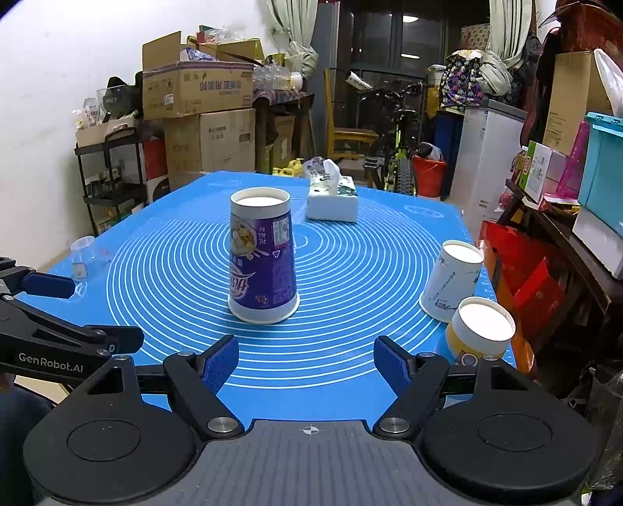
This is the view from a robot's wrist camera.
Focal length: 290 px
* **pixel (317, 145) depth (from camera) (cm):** 227
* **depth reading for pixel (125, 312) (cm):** 29
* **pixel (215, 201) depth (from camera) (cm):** 58
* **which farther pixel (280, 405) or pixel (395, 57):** pixel (395, 57)
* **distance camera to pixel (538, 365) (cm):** 60
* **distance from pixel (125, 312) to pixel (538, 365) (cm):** 92
